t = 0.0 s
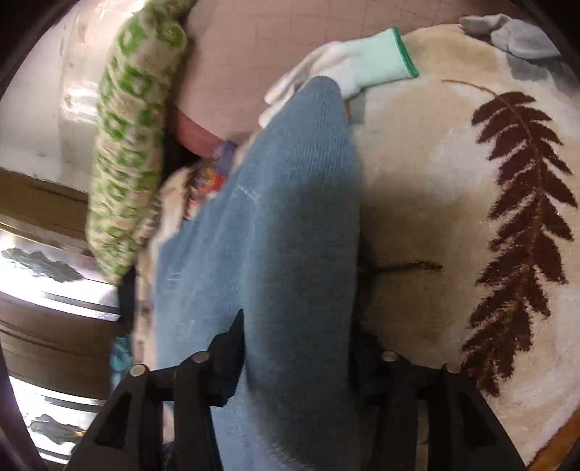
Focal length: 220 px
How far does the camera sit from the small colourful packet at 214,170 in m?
0.267 m
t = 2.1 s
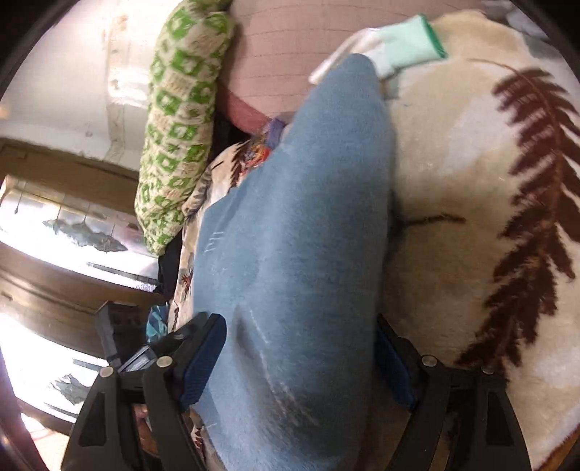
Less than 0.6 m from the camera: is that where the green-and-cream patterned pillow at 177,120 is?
yes
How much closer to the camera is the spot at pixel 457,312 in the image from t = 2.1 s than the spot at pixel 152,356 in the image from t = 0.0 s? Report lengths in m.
0.267 m
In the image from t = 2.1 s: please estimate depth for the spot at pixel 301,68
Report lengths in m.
0.200 m
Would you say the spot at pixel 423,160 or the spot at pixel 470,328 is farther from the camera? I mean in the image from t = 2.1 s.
the spot at pixel 423,160
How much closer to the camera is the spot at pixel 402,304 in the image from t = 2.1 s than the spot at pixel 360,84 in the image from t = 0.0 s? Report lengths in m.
0.034 m
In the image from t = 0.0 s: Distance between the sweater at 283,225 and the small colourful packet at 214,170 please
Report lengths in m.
0.236 m
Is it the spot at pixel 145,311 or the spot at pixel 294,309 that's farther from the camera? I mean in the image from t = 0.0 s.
the spot at pixel 145,311
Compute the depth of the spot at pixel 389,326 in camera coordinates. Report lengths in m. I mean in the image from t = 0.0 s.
0.098 m
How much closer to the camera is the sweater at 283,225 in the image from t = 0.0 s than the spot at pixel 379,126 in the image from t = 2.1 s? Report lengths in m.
0.030 m
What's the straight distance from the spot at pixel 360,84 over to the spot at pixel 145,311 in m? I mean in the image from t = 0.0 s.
0.556 m
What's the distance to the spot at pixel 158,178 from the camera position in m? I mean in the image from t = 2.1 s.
0.363 m
